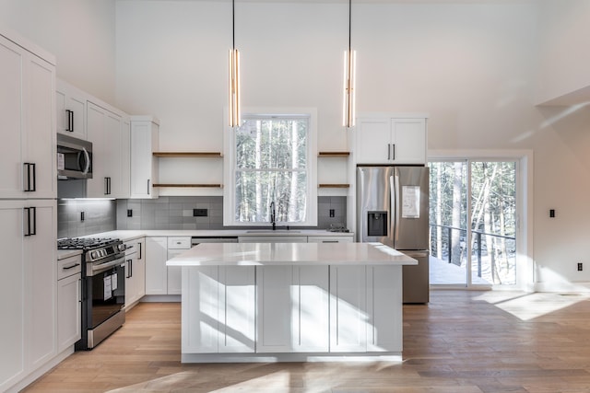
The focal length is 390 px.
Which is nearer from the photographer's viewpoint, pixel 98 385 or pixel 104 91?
pixel 98 385

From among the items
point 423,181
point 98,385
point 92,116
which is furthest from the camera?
point 423,181

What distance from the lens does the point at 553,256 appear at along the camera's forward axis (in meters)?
5.43

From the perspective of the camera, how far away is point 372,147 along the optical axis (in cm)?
495

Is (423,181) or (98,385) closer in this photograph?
(98,385)

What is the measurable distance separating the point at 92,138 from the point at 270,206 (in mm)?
2364

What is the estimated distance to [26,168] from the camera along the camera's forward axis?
2598 mm

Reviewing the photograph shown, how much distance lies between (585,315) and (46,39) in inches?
255

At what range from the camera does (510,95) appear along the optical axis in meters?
5.47

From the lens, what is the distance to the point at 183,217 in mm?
5395

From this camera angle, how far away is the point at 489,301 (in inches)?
194

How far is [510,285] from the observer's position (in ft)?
17.9

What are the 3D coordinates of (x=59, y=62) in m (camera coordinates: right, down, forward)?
(-2.49, -1.42, 4.09)

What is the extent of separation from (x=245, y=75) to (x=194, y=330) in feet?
11.9

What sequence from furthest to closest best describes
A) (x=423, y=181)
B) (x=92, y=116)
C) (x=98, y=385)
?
1. (x=423, y=181)
2. (x=92, y=116)
3. (x=98, y=385)

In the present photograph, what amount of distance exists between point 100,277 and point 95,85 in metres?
2.59

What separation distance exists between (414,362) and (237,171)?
338 cm

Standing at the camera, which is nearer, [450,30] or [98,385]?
[98,385]

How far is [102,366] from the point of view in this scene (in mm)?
3018

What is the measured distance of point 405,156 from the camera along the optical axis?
4949 mm

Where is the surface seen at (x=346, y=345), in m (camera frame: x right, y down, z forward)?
(0.40, 1.18, 3.05)

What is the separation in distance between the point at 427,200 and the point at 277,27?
3.12 m

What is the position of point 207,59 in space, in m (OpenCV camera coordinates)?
(-1.21, -1.91, 5.38)
